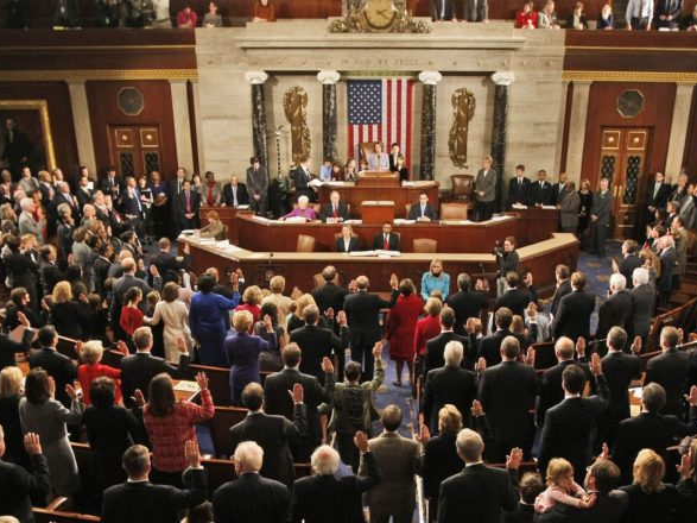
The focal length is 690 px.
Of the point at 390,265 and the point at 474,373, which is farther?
the point at 390,265

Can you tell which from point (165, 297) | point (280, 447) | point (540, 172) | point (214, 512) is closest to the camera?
point (214, 512)

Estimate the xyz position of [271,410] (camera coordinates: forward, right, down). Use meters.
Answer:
(5.15, -0.57, 1.10)

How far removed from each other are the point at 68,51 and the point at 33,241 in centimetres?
644

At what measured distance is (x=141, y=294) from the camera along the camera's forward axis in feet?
22.6

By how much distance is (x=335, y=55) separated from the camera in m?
13.6

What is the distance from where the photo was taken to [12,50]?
13635 millimetres

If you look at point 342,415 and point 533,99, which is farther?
point 533,99

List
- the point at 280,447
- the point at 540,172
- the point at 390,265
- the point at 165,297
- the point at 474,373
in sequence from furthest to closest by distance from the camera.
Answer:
the point at 540,172 → the point at 390,265 → the point at 165,297 → the point at 474,373 → the point at 280,447

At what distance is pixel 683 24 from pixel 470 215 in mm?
5583

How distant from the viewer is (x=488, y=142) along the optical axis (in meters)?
14.2

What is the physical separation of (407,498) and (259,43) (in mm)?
10977

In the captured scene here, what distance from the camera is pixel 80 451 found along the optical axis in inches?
192

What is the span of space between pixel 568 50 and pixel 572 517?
11609 millimetres

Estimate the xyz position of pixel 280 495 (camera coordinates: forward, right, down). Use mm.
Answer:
(3721, -360, 1248)

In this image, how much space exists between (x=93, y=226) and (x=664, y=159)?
10.9 meters

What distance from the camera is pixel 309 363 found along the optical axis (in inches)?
235

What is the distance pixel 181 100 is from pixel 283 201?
2.92 m

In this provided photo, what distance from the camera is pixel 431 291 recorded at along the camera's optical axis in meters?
7.92

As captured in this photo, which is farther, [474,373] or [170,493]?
[474,373]

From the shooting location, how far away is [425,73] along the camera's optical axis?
13.5 metres

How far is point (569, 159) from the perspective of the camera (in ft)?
46.4

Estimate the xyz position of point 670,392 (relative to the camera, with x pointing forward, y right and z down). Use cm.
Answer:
(537, 253, 103)
